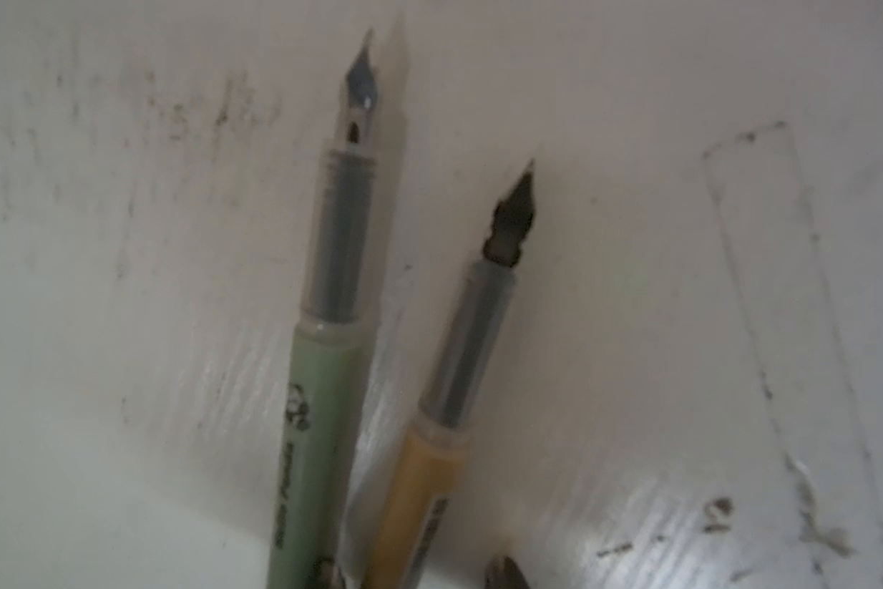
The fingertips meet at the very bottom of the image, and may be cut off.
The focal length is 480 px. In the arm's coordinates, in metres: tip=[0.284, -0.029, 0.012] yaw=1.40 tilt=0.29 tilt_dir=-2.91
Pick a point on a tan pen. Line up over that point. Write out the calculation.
Tan pen: at (429, 474)
Where the gripper would land: (417, 584)
Offset right in the picture ~ 0.003 m
Offset up in the picture ~ 0.025 m
Picture right, in the arm's axes = (cos(yaw), sin(yaw)) = (cos(1.40), sin(1.40)) = (0.170, 0.985)
Picture up, in the arm's axes = (-sin(yaw), cos(yaw)) = (-0.985, 0.170)
Move = offset right * picture right + offset up * picture up = 0.003 * (0.170, 0.985) + 0.025 * (-0.985, 0.170) = (-0.024, 0.007) m
New position = tip + move = (0.284, -0.029) + (-0.024, 0.007) = (0.260, -0.022) m
Length of the move = sqrt((-0.024)**2 + 0.007**2) = 0.025 m
Lined up to begin with (within 0.02 m)? 0.025 >= 0.02, so no
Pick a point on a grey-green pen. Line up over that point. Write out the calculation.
Grey-green pen: at (328, 361)
Where the gripper would land: (417, 584)
Offset right in the picture ~ -0.016 m
Offset up in the picture ~ 0.044 m
Picture right, in the arm's axes = (cos(yaw), sin(yaw)) = (cos(1.40), sin(1.40)) = (0.170, 0.985)
Picture up, in the arm's axes = (-sin(yaw), cos(yaw)) = (-0.985, 0.170)
Move = offset right * picture right + offset up * picture up = -0.016 * (0.170, 0.985) + 0.044 * (-0.985, 0.170) = (-0.046, -0.008) m
New position = tip + move = (0.284, -0.029) + (-0.046, -0.008) = (0.238, -0.037) m
Length of the move = sqrt((-0.046)**2 + (-0.008)**2) = 0.047 m
Lined up to begin with (within 0.02 m)? 0.047 >= 0.02, so no
